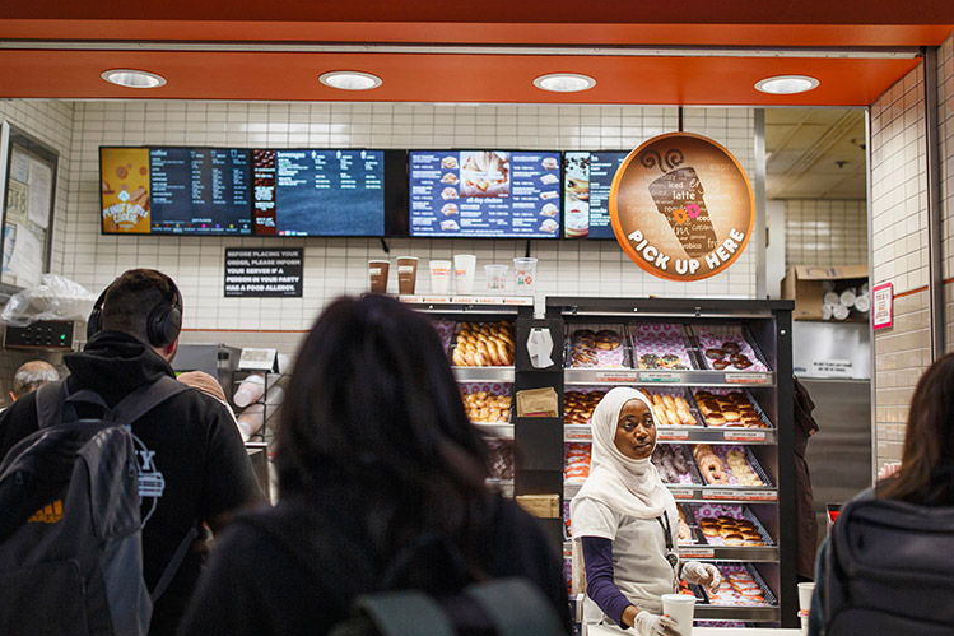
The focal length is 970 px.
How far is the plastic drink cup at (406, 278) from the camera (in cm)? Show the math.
Edge pixels: (407, 256), (407, 295)
Actual size ≈ 20.4 cm
Apparent size = 295 - 256 = 39 px
Depth = focal length * actual size / apparent size = 970 * 20.4 / 39 = 507.4 cm
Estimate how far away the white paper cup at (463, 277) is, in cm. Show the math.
Edge pixels: (465, 254), (465, 295)
Actual size ≈ 21.6 cm
Apparent size = 295 - 254 = 41 px
Depth = focal length * actual size / apparent size = 970 * 21.6 / 41 = 511.0 cm
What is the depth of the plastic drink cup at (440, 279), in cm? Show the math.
Edge pixels: (440, 259), (440, 295)
Actual size ≈ 18.9 cm
Apparent size = 295 - 259 = 36 px
Depth = focal length * actual size / apparent size = 970 * 18.9 / 36 = 509.2 cm
